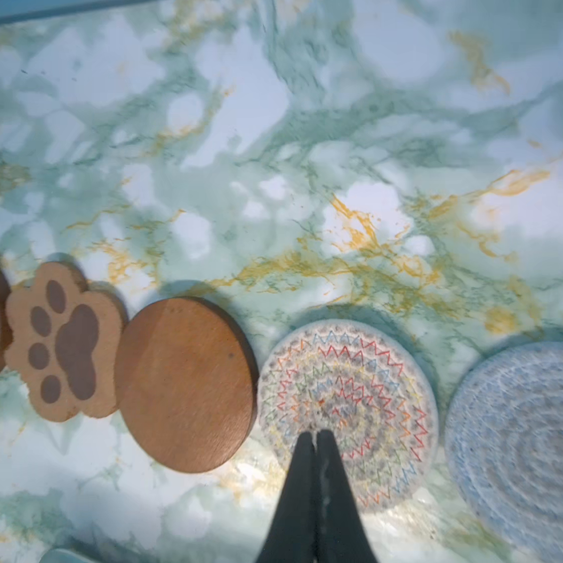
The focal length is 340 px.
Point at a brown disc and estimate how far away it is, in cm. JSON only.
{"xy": [186, 377], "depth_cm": 22.1}
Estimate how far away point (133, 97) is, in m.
0.236
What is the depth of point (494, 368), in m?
0.172
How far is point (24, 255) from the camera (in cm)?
27.2
